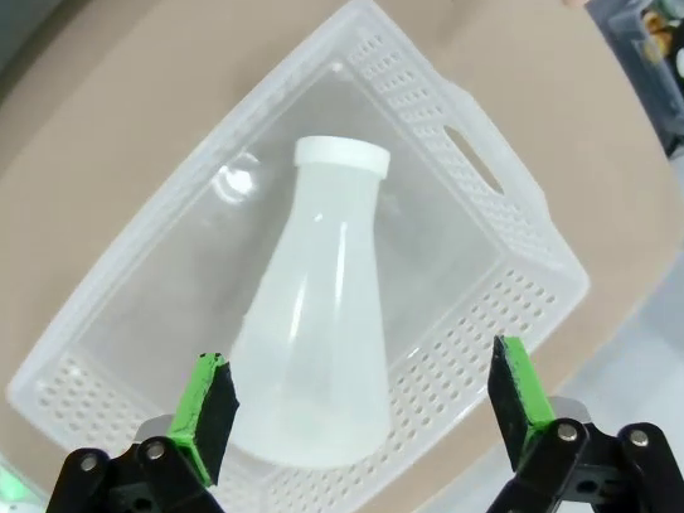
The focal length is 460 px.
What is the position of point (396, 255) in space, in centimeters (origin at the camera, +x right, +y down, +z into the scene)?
(3.6, -0.1, 30.2)

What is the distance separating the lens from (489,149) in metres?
0.22

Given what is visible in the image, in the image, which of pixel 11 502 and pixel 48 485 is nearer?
pixel 48 485

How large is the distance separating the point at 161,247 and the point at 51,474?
0.759 ft

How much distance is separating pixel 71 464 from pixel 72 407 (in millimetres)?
193

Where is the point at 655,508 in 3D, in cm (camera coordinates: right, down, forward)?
(5.8, 4.8, 6.2)

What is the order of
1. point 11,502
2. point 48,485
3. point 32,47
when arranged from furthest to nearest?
1. point 11,502
2. point 48,485
3. point 32,47

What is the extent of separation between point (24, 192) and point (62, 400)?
0.14 m

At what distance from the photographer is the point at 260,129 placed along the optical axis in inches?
10.46

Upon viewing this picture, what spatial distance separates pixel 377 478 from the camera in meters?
0.26

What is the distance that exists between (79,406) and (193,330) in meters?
0.09

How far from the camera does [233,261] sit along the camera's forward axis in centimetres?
28.4

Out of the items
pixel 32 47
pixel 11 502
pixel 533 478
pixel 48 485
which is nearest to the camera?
pixel 533 478

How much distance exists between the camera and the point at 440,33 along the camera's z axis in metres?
0.27

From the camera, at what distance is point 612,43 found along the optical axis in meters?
1.24

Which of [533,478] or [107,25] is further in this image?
[107,25]

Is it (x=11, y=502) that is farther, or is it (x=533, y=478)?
(x=11, y=502)

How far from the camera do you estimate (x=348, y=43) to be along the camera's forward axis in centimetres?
24.0

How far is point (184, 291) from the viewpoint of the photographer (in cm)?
28.3

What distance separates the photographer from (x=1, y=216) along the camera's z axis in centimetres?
24.8

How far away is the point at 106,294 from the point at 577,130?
0.35m

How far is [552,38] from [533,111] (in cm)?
6.0

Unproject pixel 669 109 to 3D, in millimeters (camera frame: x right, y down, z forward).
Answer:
(1156, -522, 1266)
